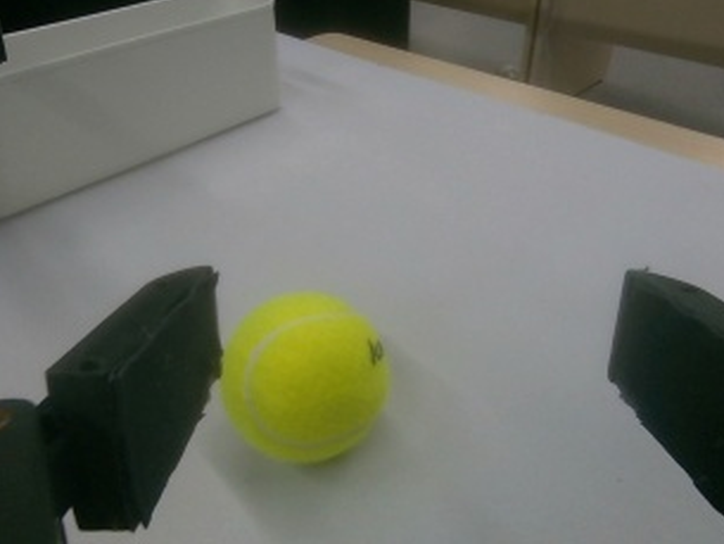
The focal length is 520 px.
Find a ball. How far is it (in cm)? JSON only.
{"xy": [307, 376], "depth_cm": 18.0}
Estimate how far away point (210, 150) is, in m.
0.432
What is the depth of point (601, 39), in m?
1.595
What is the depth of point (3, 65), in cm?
39.1
